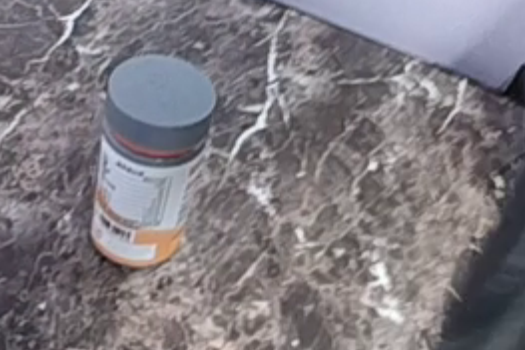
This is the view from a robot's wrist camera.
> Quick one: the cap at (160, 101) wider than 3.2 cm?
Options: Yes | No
Yes
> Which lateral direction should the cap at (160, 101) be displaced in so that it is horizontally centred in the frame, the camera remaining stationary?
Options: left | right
right
